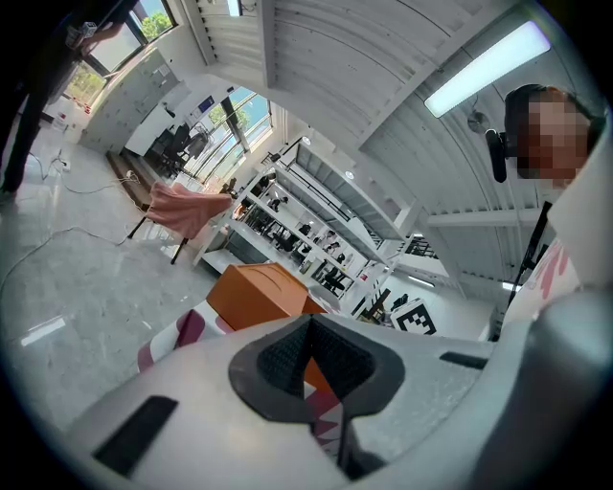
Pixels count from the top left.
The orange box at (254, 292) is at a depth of 0.20 metres.
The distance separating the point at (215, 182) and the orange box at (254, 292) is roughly 6.97 metres.
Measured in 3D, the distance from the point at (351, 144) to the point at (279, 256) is 2.18 metres.
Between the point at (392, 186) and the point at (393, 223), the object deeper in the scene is the point at (392, 186).
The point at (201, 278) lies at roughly 1.36 metres from the camera.
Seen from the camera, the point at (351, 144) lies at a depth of 2.11 metres.
